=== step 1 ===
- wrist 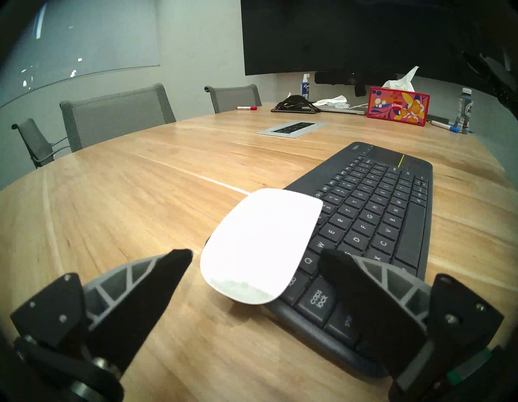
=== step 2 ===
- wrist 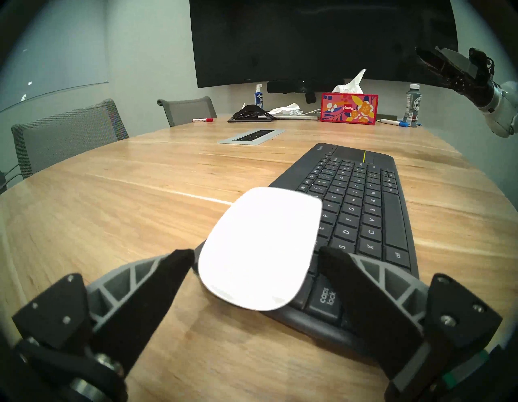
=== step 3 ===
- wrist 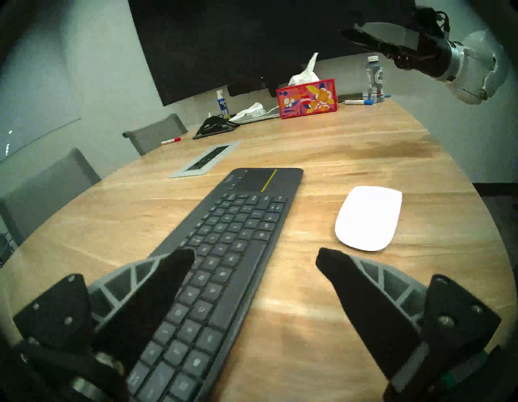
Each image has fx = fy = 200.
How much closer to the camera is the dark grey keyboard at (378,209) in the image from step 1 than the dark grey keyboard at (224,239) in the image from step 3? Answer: 4.3 cm
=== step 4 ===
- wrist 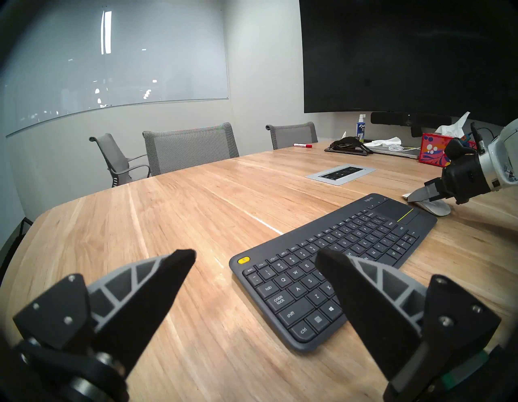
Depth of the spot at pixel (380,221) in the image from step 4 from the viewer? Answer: 30.5 cm
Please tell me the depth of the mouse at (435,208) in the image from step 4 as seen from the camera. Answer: 34.5 cm
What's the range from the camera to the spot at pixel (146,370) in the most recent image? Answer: 13.6 cm
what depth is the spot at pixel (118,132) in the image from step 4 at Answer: 202.6 cm
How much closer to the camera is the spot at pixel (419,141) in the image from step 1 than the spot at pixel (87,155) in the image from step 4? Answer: 145.2 cm
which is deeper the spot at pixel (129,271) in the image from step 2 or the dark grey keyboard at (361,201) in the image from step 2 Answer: The dark grey keyboard at (361,201) in the image from step 2
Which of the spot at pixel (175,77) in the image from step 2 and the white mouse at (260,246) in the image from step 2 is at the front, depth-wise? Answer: The white mouse at (260,246) in the image from step 2
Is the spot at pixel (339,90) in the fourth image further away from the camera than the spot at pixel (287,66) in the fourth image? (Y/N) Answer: N
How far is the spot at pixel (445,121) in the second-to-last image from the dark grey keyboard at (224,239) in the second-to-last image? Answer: 146.9 cm
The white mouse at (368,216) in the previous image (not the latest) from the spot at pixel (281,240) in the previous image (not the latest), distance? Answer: 9.8 cm
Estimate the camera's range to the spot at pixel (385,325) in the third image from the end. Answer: 6.0 cm
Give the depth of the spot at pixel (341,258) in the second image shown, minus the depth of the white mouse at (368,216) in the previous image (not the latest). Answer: -11.5 cm
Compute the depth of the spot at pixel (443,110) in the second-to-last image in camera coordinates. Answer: 92.9 cm
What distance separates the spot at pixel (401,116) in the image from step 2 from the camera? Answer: 107.2 cm
